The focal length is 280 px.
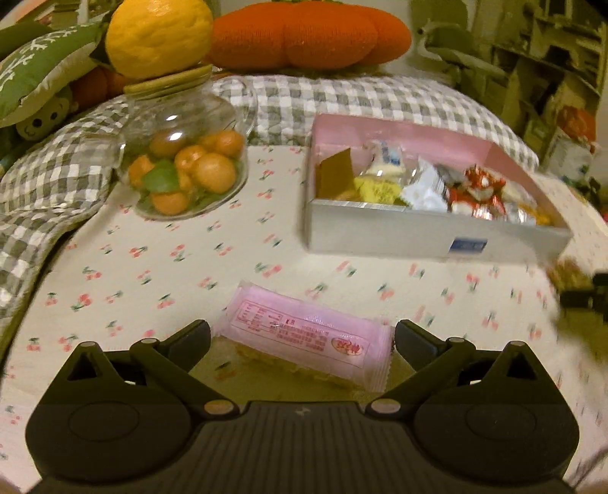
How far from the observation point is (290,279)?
19.4 centimetres

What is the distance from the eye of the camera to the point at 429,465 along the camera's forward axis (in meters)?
0.04

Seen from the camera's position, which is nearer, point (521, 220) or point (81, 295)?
point (81, 295)

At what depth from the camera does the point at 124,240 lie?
8.61 inches

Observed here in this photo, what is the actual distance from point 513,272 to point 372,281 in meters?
0.14

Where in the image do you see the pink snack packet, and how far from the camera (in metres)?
[308,334], 0.162 metres

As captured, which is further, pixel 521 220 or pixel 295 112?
pixel 295 112

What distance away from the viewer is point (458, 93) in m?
0.42

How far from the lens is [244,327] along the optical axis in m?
0.17

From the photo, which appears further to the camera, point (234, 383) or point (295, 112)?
point (295, 112)

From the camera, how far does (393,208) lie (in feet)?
0.58

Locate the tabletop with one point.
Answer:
(159, 266)

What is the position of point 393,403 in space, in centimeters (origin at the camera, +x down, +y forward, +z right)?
(3.6, 6.0, 2.2)

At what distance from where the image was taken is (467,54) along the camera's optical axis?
53.93 inches

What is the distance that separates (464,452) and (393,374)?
11.3cm

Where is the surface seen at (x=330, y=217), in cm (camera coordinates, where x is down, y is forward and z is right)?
(-2.7, 18.6, 1.9)

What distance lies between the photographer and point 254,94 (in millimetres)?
310

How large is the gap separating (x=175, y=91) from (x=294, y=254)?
0.17 meters

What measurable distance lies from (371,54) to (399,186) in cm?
26.7

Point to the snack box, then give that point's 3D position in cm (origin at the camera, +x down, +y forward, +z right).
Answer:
(429, 231), at (-1.9, 18.7, 9.2)
